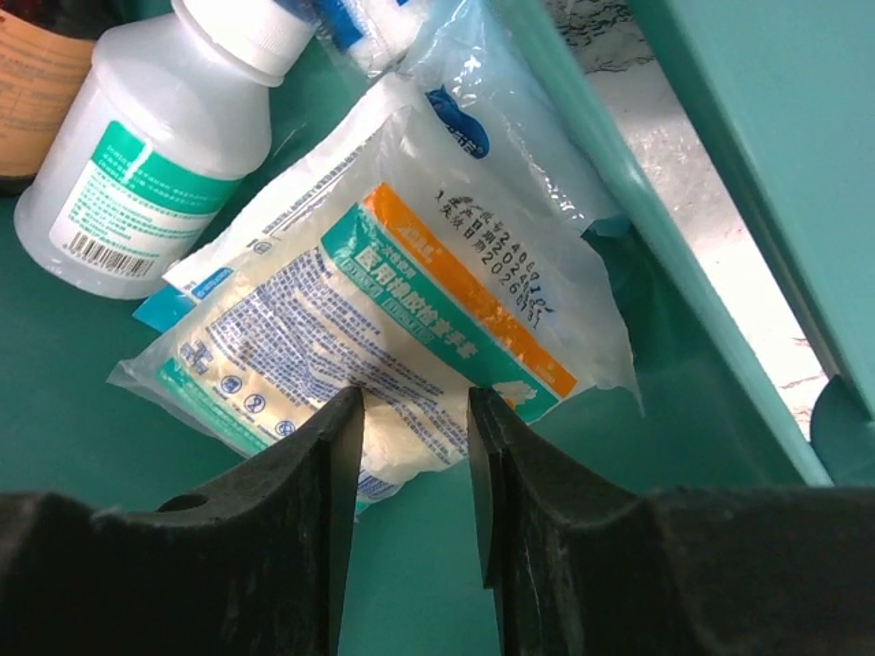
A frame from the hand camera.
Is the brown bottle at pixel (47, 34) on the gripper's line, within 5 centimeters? no
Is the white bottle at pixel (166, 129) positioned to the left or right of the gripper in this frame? left
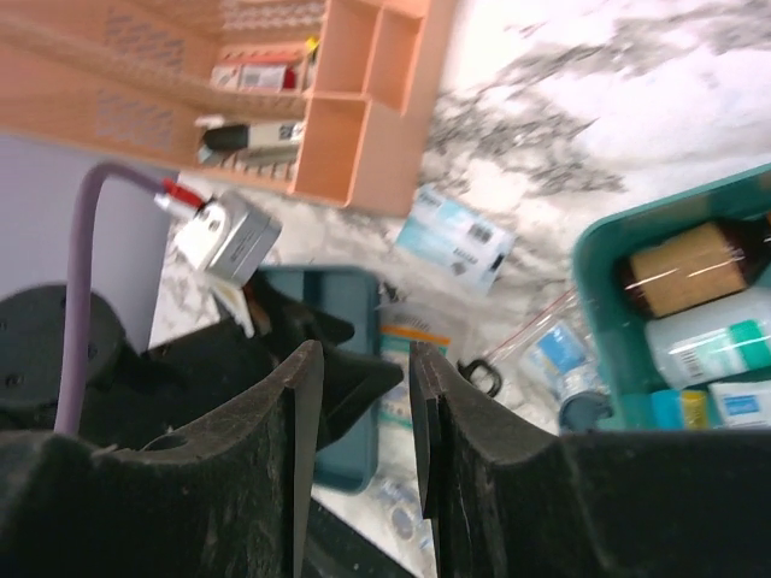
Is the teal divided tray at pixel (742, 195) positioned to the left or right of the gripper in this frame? right
